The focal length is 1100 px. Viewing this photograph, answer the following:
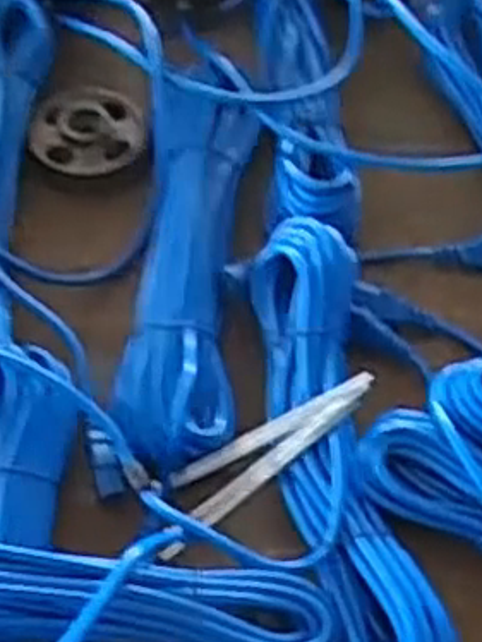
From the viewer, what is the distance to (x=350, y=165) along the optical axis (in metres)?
0.831

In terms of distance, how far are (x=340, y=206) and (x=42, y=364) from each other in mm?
255

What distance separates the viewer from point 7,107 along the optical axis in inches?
34.02

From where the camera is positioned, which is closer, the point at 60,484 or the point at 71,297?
the point at 60,484

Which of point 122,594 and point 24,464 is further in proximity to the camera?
point 24,464

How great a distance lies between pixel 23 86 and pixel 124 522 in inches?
14.37

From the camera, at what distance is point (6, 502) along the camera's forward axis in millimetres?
660

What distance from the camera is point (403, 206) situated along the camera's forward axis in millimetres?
887

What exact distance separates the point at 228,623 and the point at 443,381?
21.6 centimetres

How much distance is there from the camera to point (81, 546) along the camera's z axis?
702 millimetres

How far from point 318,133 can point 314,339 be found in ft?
0.668

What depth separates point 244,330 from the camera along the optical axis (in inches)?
30.03

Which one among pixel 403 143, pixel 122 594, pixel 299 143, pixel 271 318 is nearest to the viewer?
pixel 122 594

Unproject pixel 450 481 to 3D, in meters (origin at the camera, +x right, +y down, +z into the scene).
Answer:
(0.128, 0.098, 0.661)

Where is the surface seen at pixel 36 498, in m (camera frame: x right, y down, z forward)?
(-0.123, 0.108, 0.670)

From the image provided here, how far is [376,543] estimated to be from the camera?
634 mm

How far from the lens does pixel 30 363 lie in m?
0.711

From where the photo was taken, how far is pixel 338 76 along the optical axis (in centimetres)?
86.8

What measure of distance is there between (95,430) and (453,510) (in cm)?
23.1

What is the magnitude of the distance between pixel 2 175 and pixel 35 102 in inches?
3.50

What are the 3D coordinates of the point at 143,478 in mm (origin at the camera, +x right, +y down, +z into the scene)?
(-61, 97, 682)

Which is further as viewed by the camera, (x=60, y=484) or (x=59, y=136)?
(x=59, y=136)

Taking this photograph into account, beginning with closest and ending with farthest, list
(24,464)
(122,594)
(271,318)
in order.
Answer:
(122,594) < (24,464) < (271,318)
